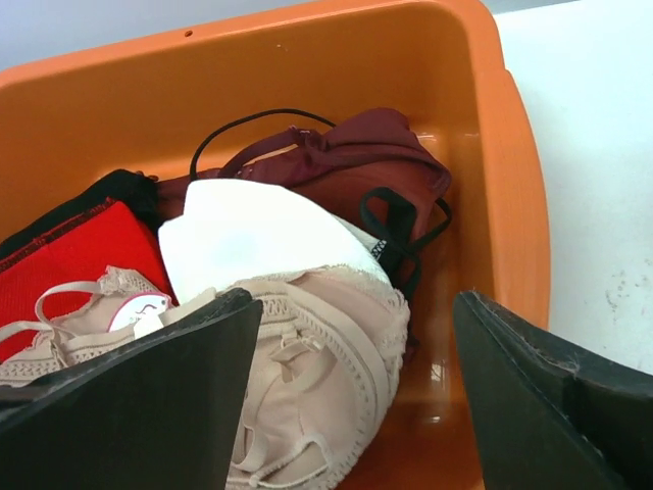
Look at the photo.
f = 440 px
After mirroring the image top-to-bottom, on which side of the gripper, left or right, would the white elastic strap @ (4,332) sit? left
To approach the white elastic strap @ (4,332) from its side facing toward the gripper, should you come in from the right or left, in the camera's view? right
